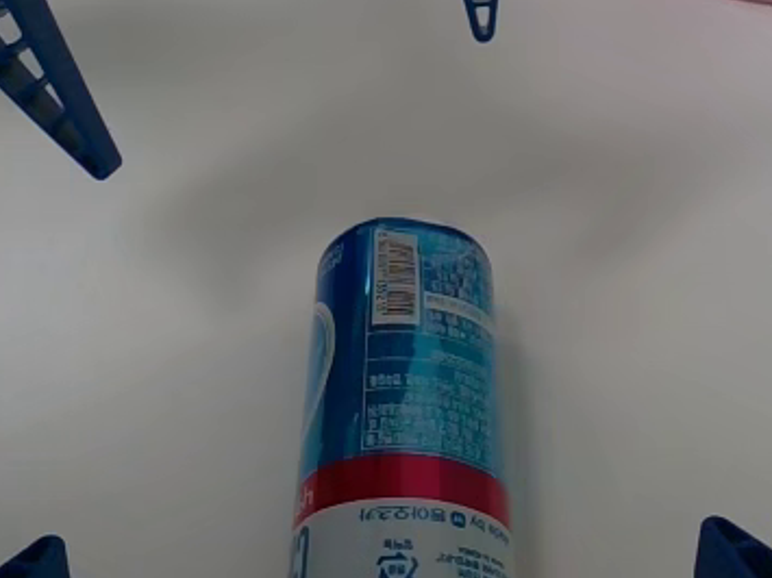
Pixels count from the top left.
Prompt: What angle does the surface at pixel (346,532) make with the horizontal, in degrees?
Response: 21

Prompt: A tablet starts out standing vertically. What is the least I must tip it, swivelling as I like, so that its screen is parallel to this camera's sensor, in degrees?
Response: 49

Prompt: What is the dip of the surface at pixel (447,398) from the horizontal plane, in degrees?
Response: 27

